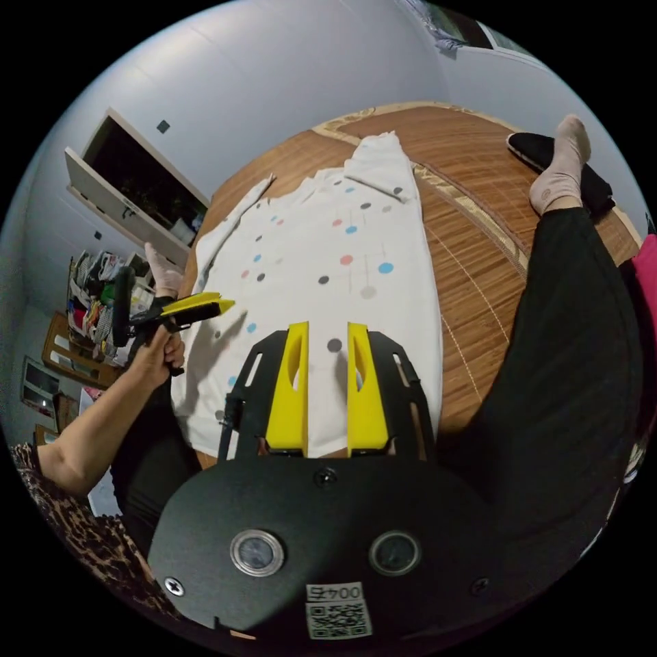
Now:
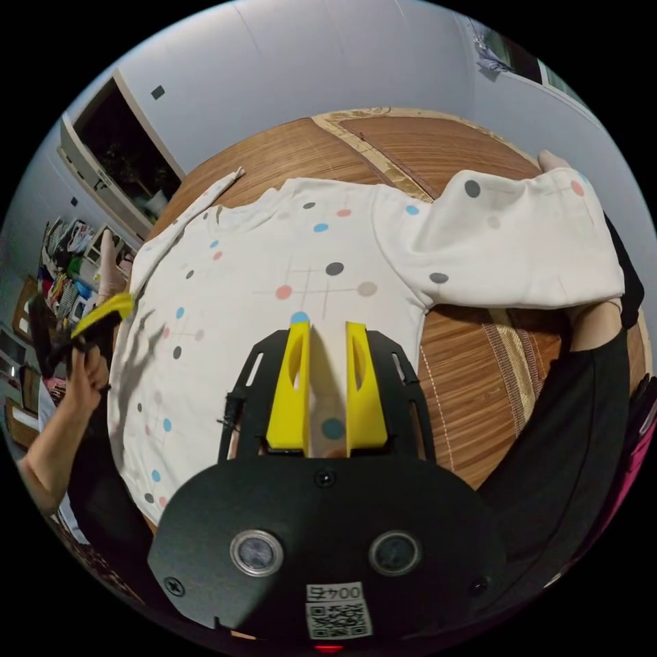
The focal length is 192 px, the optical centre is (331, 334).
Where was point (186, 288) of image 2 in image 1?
[258, 244]
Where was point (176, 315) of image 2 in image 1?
[253, 260]
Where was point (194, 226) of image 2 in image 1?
[249, 215]
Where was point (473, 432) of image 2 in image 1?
[473, 258]
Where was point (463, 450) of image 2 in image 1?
[471, 268]
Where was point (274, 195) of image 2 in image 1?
[311, 182]
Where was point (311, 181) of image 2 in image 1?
[335, 169]
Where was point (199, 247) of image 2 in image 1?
[260, 223]
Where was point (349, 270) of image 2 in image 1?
[373, 204]
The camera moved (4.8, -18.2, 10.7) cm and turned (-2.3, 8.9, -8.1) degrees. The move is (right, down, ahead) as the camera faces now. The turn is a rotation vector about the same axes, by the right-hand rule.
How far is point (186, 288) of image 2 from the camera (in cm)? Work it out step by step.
Same point in image 1: (258, 244)
Lens distortion: too large to triangulate
Depth ≈ 27.7 cm
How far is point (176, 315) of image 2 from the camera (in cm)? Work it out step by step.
Same point in image 1: (253, 260)
Lens distortion: too large to triangulate
Depth ≈ 26.1 cm
